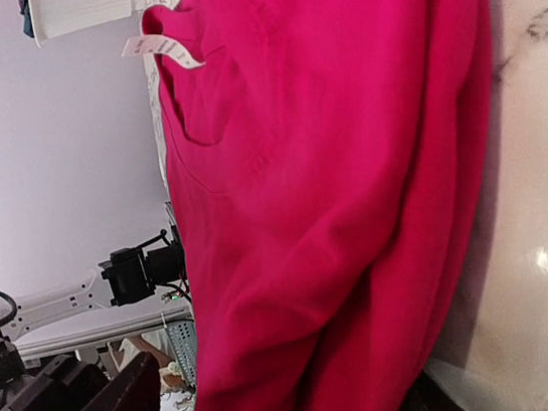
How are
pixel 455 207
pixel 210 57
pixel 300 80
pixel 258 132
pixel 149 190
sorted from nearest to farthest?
pixel 455 207, pixel 300 80, pixel 258 132, pixel 210 57, pixel 149 190

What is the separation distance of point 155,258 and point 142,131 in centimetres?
29.0

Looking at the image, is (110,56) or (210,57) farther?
(110,56)

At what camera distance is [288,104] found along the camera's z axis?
0.089 meters

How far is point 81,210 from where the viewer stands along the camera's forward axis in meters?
0.668

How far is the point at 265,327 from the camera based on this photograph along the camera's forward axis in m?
0.080

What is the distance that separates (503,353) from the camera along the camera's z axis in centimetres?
6.2

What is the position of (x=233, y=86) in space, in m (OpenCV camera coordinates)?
(-0.014, -0.042, 0.117)

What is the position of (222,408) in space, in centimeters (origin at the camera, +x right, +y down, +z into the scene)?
(-1.4, 5.9, 8.8)

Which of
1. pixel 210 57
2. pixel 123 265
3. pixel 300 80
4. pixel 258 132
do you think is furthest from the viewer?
pixel 123 265

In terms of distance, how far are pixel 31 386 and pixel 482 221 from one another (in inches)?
7.62

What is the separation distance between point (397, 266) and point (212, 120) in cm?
10.3

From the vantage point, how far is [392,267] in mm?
62

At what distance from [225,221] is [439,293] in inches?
4.19

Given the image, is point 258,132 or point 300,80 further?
point 258,132

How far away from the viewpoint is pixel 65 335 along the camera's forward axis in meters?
0.718

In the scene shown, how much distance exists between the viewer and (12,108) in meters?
0.557

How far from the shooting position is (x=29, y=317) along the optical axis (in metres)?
0.403

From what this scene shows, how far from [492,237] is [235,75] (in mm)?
93

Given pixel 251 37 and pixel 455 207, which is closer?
pixel 455 207

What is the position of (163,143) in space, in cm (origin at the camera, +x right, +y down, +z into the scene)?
(-18.7, -10.5, 56.0)

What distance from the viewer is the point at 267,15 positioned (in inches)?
3.10

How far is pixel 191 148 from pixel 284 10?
0.366 feet
